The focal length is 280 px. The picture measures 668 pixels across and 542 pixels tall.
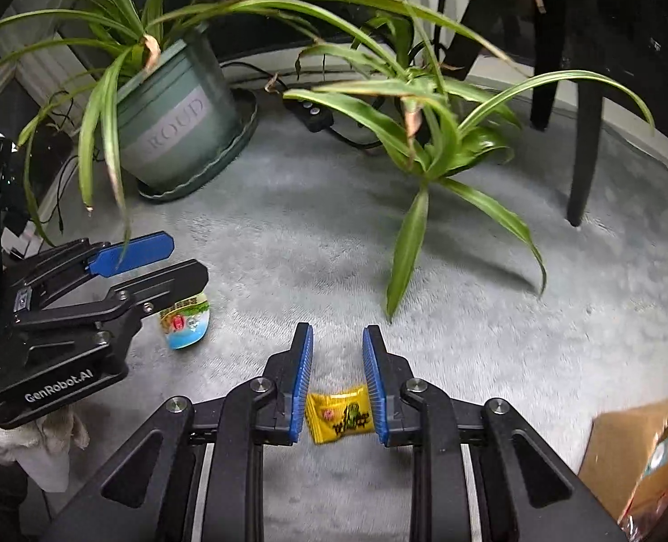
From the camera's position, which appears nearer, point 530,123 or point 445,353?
point 445,353

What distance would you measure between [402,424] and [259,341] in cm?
10.5

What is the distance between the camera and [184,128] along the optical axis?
169mm

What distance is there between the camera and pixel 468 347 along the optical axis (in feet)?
0.41

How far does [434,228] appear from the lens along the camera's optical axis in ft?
0.50

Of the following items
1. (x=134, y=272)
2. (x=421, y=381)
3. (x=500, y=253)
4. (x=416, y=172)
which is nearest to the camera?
(x=421, y=381)

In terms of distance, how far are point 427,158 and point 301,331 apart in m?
0.09

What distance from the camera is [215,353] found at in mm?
156

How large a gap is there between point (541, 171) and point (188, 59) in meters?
0.27

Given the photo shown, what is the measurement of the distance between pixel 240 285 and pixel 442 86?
15.3 centimetres

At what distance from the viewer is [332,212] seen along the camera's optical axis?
6.75 inches

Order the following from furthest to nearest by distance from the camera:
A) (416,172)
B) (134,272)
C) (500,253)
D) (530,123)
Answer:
(134,272) > (530,123) > (500,253) > (416,172)

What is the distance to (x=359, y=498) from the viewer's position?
108mm

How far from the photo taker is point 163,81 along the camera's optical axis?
0.13 metres

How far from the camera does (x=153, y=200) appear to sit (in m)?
0.23

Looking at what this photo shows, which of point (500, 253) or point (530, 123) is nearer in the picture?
point (500, 253)

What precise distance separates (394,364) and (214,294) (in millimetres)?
128

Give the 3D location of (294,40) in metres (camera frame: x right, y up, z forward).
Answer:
(-0.045, 0.263, 0.232)

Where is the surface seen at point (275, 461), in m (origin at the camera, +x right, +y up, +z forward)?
(-0.032, -0.106, 0.125)

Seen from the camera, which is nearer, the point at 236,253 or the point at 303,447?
the point at 303,447

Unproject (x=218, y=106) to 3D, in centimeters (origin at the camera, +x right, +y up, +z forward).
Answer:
(-9.6, 13.6, 18.6)

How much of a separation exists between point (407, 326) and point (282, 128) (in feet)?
0.63

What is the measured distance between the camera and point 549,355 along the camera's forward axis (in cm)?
11.0
